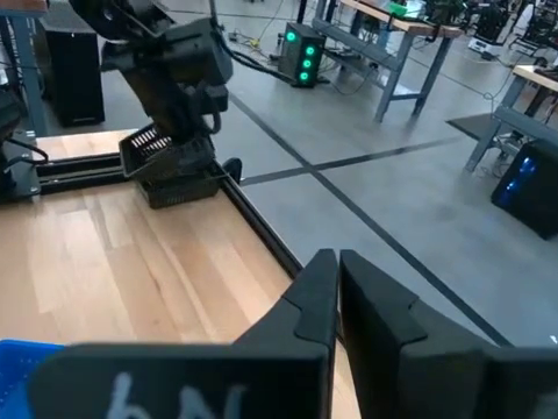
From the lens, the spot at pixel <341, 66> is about 422.7 cm away.
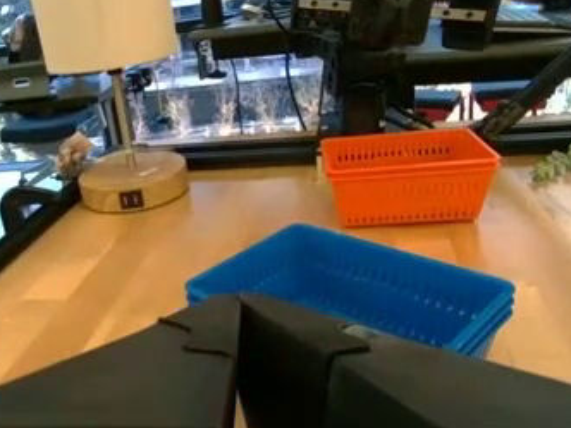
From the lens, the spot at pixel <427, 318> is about 37.1 cm away.
